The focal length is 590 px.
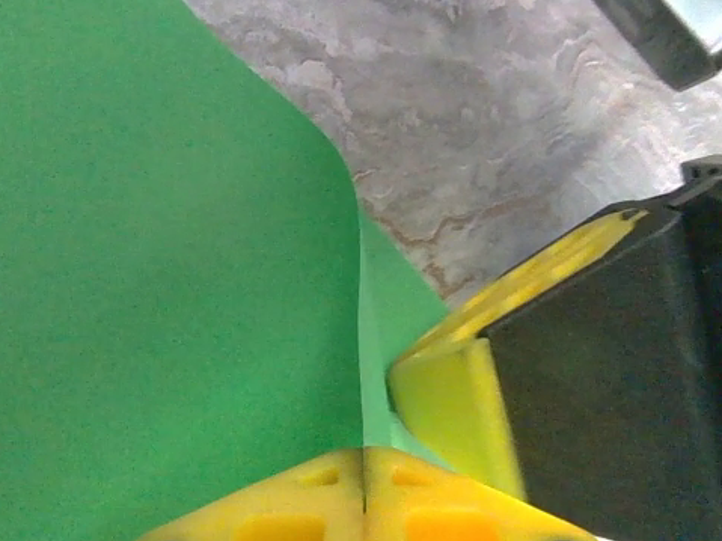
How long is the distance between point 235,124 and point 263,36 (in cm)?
2.3

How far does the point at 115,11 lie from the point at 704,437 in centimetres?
12.9

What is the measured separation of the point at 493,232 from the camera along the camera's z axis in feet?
0.551

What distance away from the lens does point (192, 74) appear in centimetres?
11.9

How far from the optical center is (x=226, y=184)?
120 mm

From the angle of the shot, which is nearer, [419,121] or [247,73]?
[247,73]

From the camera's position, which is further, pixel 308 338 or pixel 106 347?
pixel 308 338

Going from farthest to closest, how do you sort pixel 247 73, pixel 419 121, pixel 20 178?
pixel 419 121
pixel 247 73
pixel 20 178

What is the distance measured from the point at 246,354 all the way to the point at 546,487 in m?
0.062

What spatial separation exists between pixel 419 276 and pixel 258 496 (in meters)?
0.084

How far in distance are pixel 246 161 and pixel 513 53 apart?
102 mm

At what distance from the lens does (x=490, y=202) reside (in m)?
0.168

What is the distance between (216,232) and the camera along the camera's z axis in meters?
0.118

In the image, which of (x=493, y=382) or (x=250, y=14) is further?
(x=250, y=14)

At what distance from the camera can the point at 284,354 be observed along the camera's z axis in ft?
0.409

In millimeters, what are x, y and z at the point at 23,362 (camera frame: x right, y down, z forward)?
(-56, 15, 96)

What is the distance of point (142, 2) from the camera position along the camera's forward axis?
115 mm

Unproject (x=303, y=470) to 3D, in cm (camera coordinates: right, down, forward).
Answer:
(-0.8, 2.8, 8.2)

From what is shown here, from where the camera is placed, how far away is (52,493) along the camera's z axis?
0.319 ft

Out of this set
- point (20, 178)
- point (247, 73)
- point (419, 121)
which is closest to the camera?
point (20, 178)

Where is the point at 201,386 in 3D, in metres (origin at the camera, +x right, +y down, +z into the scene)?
(-0.031, 0.022, 0.114)

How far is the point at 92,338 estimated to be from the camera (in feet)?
0.338

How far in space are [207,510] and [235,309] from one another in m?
0.053
